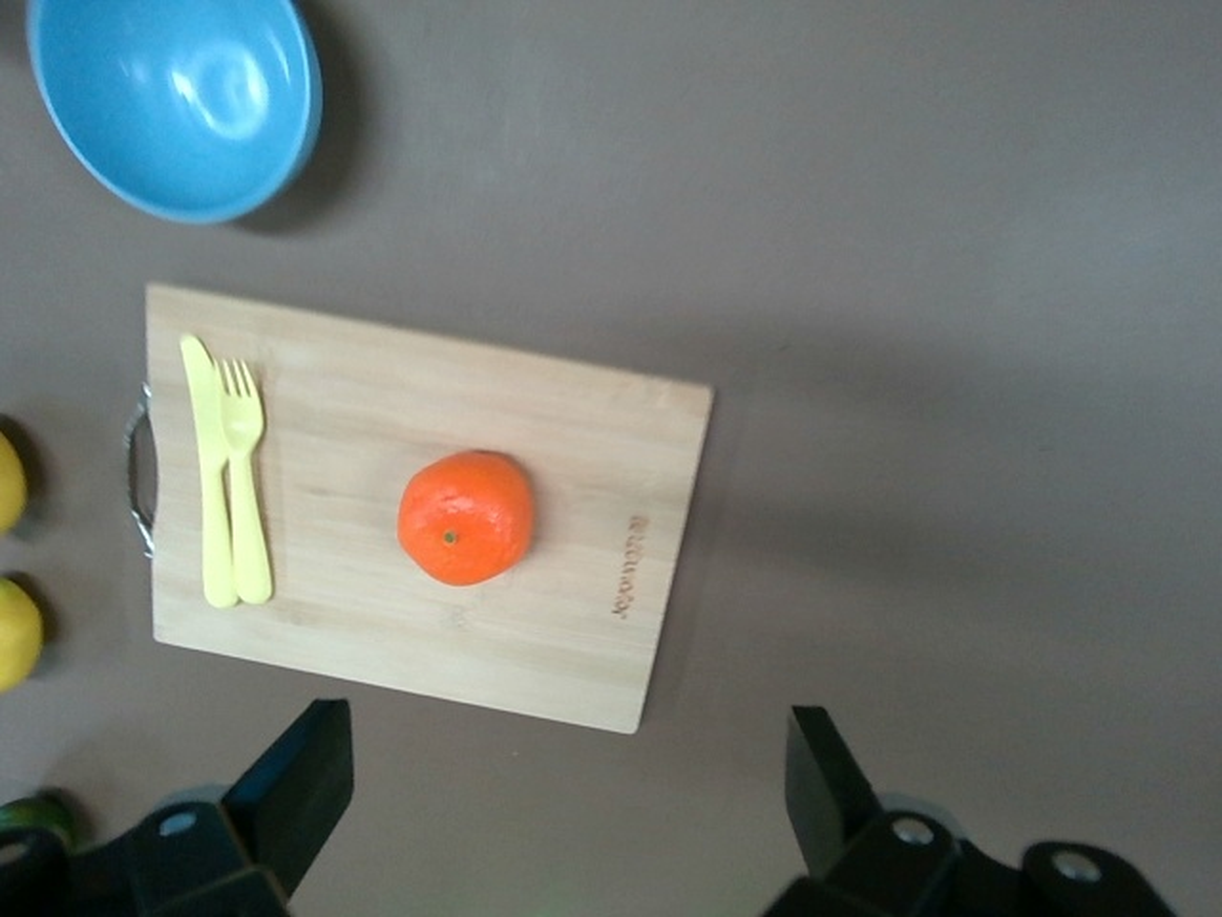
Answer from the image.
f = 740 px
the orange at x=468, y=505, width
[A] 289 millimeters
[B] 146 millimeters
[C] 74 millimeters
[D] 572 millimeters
C
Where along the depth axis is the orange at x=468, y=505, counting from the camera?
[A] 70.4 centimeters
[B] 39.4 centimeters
B
